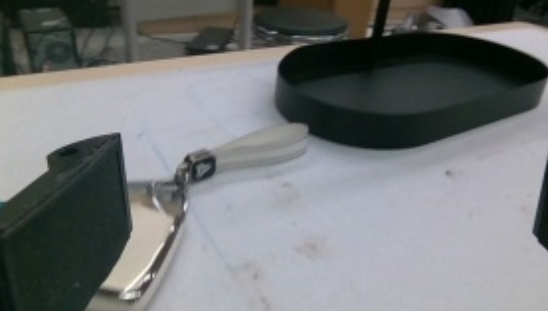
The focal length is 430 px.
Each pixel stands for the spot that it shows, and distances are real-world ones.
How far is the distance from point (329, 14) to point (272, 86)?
3.717 ft

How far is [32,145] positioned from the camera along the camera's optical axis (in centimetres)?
29.3

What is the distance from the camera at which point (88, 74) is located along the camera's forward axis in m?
0.452

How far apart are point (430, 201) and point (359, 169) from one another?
0.051m

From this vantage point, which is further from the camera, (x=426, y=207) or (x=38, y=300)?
(x=426, y=207)

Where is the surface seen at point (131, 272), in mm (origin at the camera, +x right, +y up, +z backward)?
(-64, -53, -200)

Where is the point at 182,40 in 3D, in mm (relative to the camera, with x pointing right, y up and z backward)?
(-552, 701, -2598)

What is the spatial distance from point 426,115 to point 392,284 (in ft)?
0.475

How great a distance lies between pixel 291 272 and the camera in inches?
8.36

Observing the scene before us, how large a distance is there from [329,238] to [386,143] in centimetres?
10.8

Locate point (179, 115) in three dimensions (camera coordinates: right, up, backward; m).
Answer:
(-0.075, 0.032, -0.341)

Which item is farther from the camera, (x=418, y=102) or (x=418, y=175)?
(x=418, y=102)

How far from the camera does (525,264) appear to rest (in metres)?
0.225

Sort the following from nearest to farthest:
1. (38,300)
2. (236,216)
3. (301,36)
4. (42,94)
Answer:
(38,300)
(236,216)
(42,94)
(301,36)

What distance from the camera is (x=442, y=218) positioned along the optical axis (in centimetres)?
25.3

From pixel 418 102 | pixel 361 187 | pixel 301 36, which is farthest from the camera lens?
pixel 301 36

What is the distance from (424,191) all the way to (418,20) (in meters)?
2.546

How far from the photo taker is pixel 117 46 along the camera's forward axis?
231.3 centimetres

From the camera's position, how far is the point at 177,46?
2466 mm

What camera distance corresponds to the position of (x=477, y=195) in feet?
0.900

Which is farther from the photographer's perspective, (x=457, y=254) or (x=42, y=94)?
(x=42, y=94)

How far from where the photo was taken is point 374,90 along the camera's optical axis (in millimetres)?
410

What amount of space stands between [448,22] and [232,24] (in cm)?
130.7
